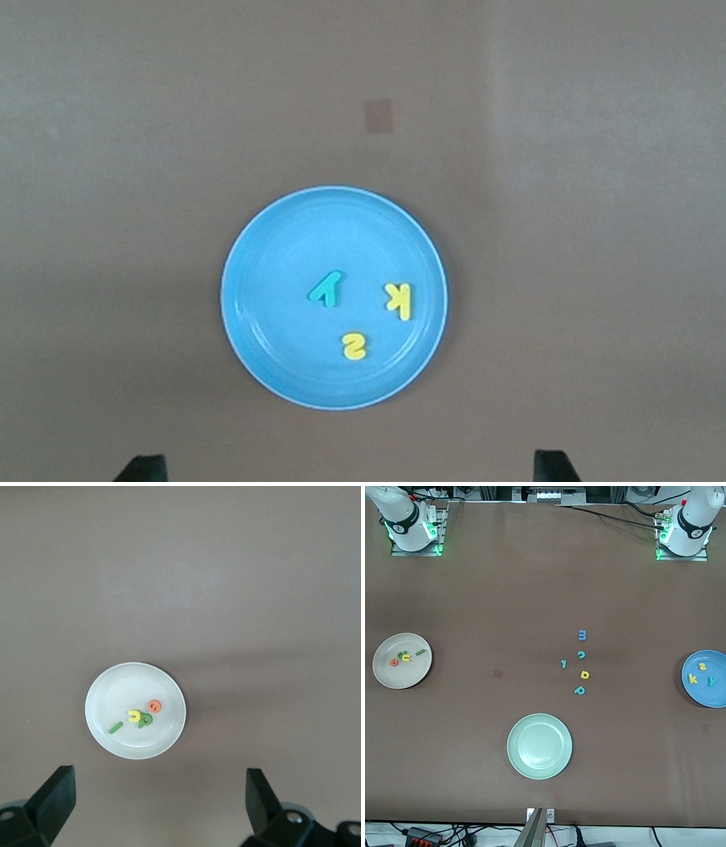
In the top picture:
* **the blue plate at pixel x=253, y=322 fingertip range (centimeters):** 41.0
